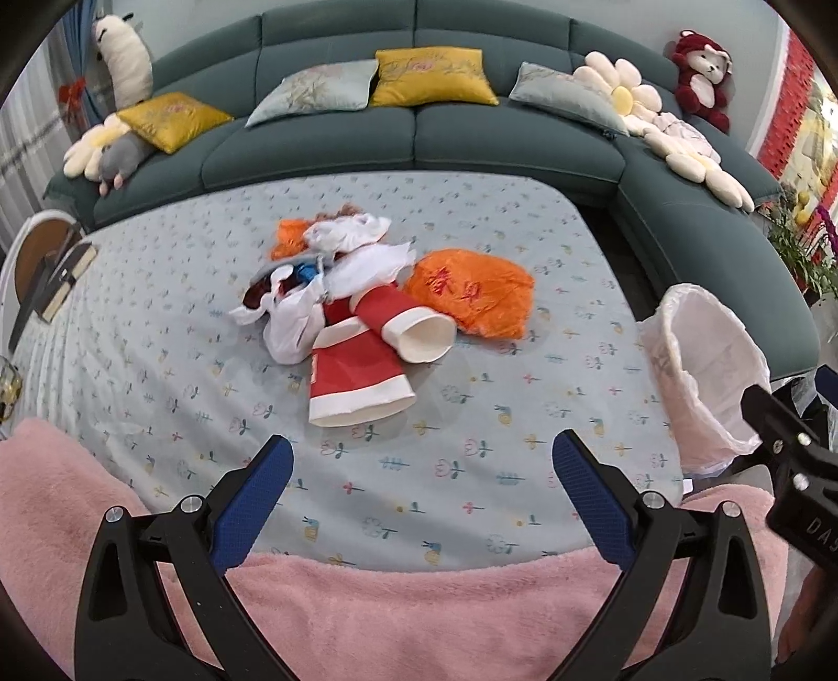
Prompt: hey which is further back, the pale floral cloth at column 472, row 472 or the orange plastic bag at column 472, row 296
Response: The orange plastic bag

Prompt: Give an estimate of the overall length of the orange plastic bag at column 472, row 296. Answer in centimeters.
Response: 13.0 centimetres

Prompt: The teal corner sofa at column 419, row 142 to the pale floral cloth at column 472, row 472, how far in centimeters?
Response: 88.2 centimetres

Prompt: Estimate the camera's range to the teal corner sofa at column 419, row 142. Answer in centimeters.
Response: 80.8 centimetres

